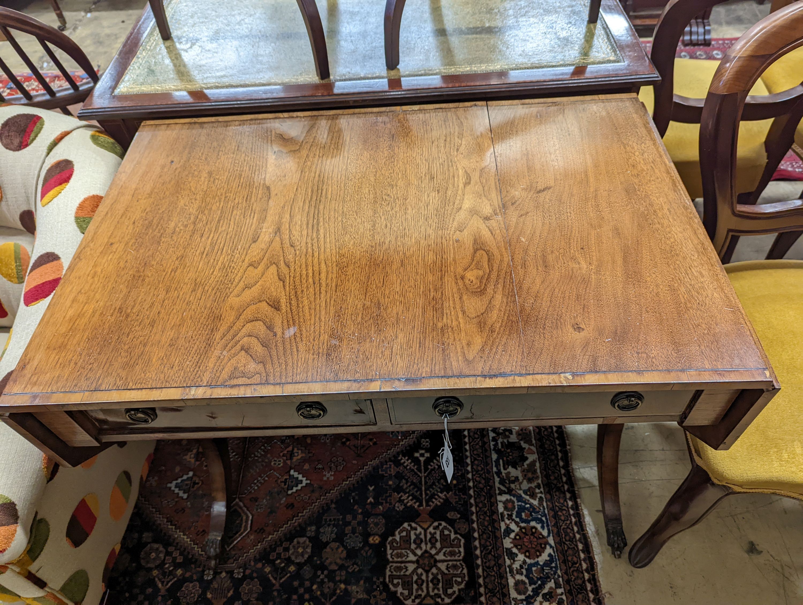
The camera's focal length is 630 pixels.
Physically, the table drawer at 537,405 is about 37.0 cm in length.
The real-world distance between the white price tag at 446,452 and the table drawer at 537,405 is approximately 13.1 cm.
